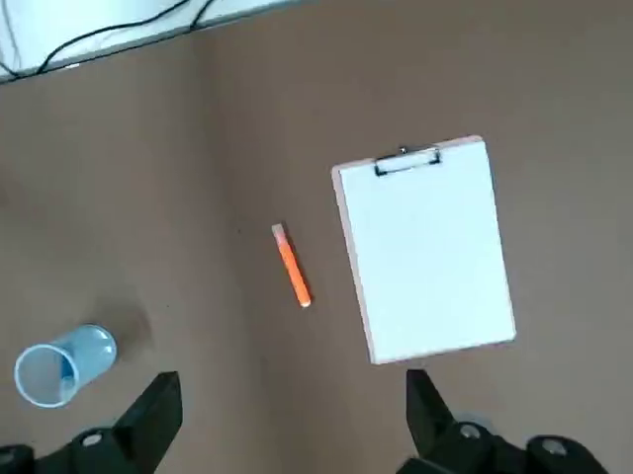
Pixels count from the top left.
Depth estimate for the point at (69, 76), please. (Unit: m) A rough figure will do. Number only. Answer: 0.58
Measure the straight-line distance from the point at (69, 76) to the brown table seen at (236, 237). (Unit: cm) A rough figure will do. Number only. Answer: 36
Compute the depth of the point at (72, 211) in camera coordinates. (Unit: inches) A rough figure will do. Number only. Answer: 24
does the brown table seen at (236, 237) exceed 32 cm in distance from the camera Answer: yes
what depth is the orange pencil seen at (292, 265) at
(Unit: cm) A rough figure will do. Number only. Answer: 58
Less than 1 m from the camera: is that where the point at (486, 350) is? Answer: yes
